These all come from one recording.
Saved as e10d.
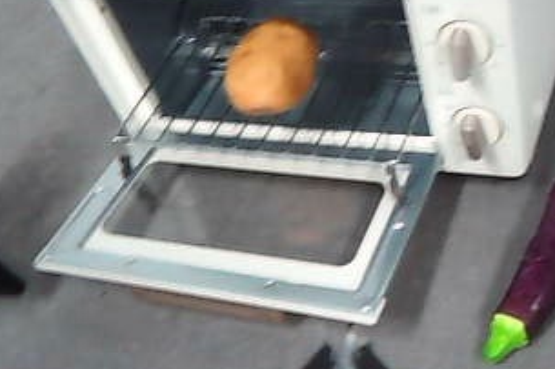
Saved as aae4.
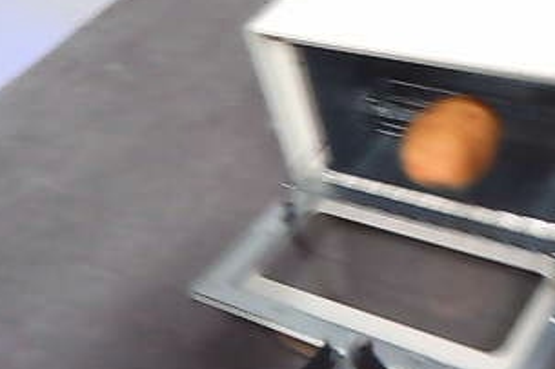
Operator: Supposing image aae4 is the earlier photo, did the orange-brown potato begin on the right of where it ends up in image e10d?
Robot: Yes
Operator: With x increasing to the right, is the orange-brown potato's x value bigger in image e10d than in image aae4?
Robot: No
